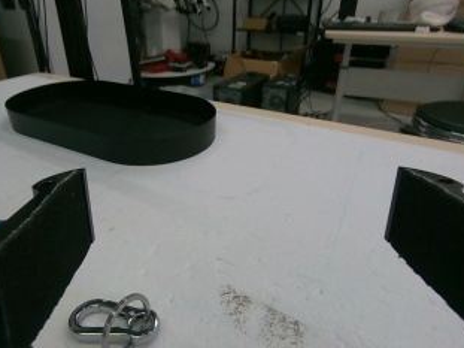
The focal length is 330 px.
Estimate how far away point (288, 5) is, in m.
3.040
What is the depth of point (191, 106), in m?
0.437
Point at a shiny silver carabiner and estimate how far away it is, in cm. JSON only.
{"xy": [130, 329], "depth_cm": 16.7}
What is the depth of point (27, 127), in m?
0.388
